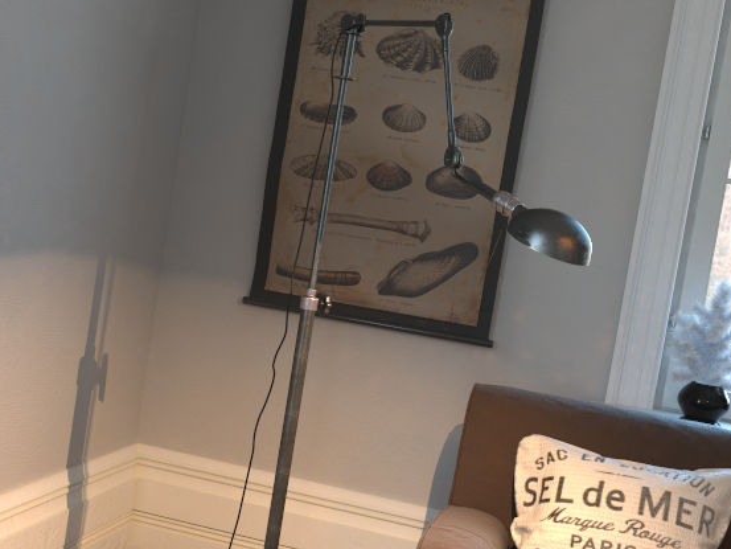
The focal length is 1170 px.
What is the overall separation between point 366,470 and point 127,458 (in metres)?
0.76

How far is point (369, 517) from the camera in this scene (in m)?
3.63

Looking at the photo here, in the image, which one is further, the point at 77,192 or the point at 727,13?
the point at 727,13

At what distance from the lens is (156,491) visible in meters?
3.75

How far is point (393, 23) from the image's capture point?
2.44 metres

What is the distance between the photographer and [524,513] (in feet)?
9.16

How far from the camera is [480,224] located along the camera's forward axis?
3528 millimetres

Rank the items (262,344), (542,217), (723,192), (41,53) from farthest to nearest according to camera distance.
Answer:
1. (262,344)
2. (723,192)
3. (41,53)
4. (542,217)

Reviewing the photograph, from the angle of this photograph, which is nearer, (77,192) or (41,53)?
(41,53)

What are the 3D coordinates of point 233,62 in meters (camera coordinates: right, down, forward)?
(-0.42, -0.67, 3.72)

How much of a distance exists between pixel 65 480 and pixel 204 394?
0.62m

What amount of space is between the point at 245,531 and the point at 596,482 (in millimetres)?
1366

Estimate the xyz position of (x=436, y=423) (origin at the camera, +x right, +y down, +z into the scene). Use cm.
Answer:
(22, 46, 360)

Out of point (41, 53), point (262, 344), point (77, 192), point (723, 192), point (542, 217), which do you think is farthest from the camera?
point (262, 344)

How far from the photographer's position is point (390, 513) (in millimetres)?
3607

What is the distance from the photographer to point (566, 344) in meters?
3.52

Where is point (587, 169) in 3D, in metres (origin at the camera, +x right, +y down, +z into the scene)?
(0.64, -0.30, 3.50)

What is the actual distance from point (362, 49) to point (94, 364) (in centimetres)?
125

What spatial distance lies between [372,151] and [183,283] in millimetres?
753

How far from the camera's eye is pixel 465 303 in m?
3.54

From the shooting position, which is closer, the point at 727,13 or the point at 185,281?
the point at 727,13

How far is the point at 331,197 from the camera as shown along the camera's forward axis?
11.9 ft

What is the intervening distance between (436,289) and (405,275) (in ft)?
0.34
